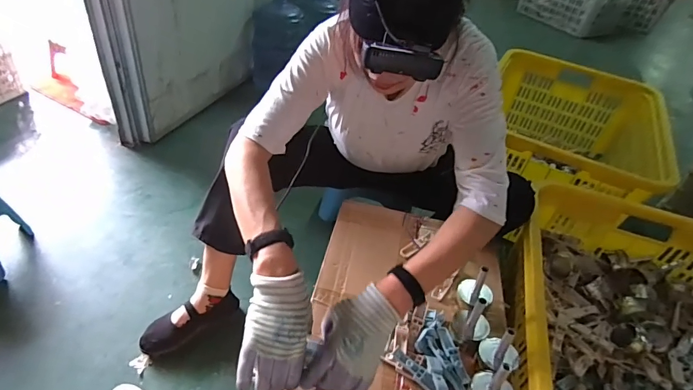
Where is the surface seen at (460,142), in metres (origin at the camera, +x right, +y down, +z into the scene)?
(0.200, -0.092, 0.741)

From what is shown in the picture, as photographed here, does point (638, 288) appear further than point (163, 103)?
No

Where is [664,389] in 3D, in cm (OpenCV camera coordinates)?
(64.3, 39.7, 85.1)

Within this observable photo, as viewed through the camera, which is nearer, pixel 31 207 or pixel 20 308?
pixel 20 308

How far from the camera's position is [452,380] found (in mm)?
625

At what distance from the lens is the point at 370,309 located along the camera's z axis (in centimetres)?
58.0

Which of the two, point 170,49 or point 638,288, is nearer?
point 638,288

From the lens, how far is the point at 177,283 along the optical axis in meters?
1.024

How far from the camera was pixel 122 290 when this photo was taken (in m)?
0.978

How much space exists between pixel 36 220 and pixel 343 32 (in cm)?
111.3

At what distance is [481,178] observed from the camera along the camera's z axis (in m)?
0.668

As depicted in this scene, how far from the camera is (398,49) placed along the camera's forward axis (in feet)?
1.722

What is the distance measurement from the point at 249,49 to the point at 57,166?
3.156 feet

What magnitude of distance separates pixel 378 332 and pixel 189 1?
1357 millimetres

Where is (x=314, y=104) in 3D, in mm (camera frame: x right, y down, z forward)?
(-58, -161, 729)

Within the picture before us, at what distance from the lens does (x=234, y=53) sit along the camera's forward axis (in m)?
1.780

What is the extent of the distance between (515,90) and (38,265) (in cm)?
188.7

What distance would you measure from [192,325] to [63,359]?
28.1cm

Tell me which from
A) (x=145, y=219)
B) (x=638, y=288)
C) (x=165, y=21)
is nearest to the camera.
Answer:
(x=638, y=288)

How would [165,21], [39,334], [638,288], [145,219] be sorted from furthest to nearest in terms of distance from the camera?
[165,21]
[145,219]
[638,288]
[39,334]

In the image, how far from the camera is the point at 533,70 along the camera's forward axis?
6.075ft

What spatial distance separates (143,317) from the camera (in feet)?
3.063

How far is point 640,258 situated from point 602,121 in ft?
3.238
